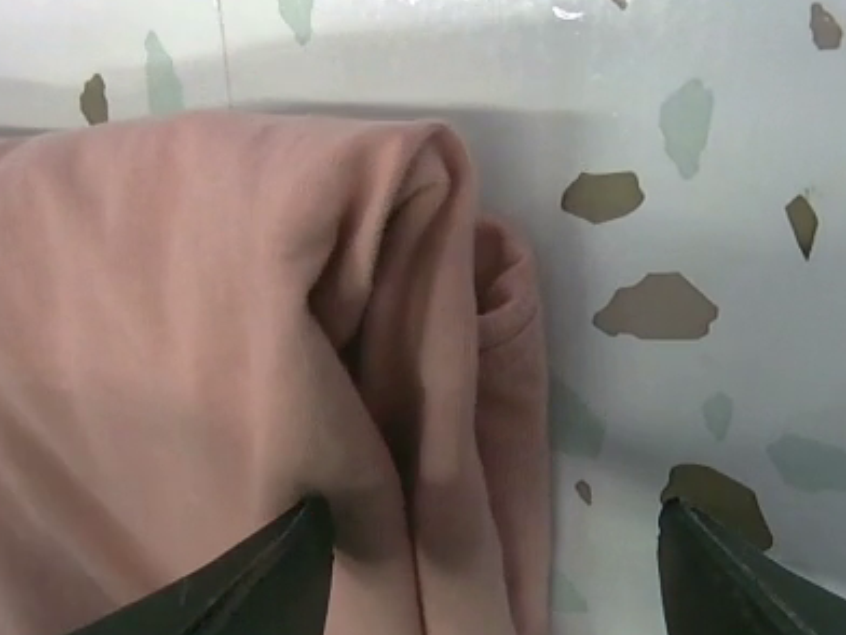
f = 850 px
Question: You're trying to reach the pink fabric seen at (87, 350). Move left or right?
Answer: left

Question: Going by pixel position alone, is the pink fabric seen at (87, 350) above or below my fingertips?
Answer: above

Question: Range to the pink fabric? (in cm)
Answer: 16.7 cm

